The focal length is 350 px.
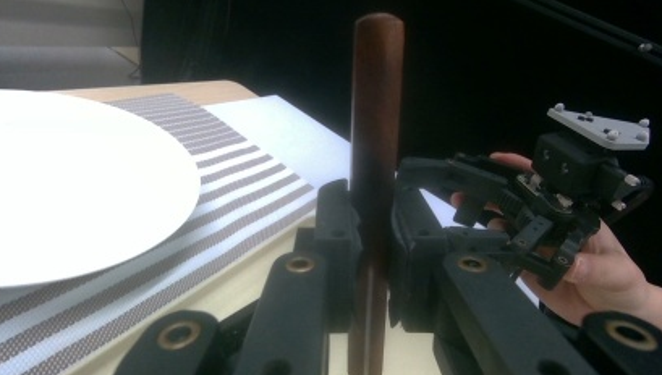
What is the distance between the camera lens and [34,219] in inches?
9.70

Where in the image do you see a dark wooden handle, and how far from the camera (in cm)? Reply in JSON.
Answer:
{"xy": [376, 115], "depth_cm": 7.7}

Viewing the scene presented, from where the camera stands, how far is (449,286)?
6.3cm

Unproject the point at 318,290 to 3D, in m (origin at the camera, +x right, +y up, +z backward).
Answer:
(-0.002, -0.018, -0.061)

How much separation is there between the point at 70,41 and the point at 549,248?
65.74 inches

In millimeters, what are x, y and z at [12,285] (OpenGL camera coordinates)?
(-164, -50, -180)

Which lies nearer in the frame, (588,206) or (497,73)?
(588,206)

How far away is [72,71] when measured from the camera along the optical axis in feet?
5.21

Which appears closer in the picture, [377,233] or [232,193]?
[377,233]

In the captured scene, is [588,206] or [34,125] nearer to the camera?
[588,206]

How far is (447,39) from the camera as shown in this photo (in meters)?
0.94

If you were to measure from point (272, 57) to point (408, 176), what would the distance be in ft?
3.39

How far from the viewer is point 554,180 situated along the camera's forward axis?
23.0 cm

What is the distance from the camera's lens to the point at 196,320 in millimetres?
58

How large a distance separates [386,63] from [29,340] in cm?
24.1

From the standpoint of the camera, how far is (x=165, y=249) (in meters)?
0.28

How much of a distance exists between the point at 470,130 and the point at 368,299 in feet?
3.32

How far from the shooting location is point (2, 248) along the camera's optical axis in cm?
21.7
